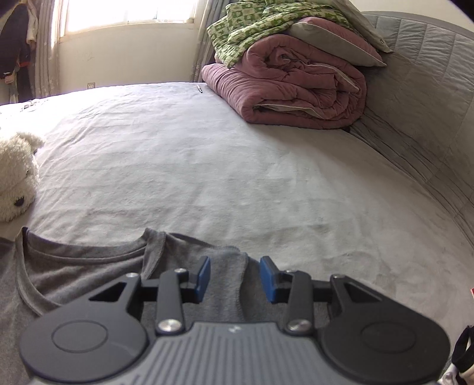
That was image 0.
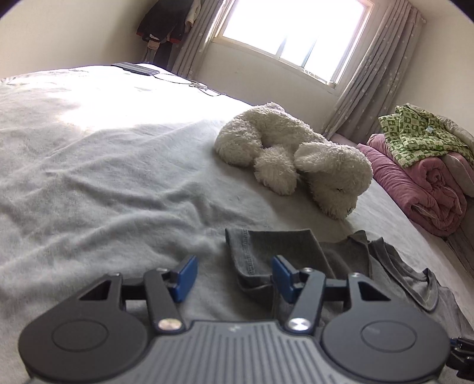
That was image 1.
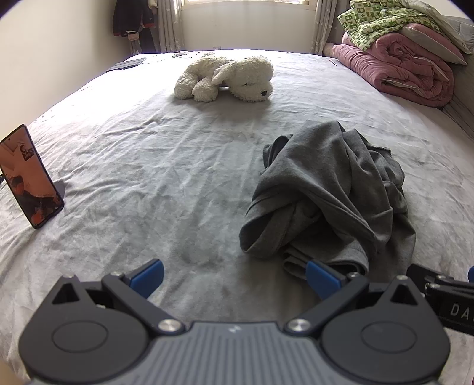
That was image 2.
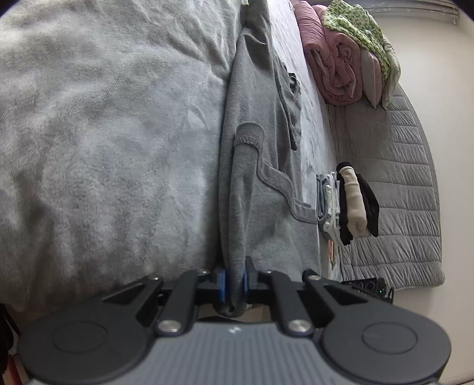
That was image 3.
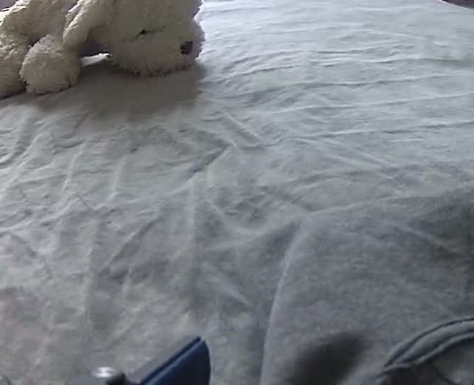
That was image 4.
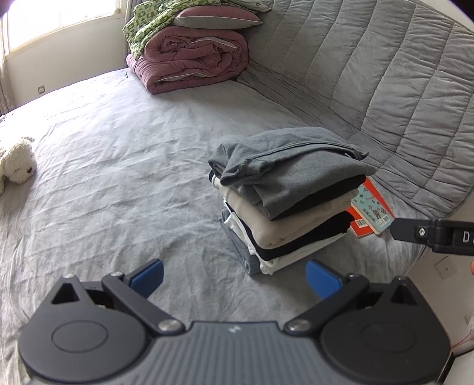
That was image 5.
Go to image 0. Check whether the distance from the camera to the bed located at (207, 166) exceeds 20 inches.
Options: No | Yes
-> No
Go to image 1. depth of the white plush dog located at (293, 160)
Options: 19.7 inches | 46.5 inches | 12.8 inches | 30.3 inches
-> 12.8 inches
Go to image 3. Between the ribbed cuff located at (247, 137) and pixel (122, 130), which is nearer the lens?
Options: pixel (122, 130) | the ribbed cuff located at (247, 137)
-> pixel (122, 130)
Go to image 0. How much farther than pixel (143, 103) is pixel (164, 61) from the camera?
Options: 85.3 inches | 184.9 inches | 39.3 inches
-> 39.3 inches
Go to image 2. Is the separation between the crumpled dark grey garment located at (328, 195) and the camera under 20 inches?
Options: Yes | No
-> Yes
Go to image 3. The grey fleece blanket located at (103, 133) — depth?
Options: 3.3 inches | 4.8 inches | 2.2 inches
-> 3.3 inches
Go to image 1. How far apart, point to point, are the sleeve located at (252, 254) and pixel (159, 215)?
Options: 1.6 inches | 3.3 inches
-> 3.3 inches
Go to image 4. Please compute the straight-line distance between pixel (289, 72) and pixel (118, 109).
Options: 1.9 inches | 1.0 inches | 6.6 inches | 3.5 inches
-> 6.6 inches
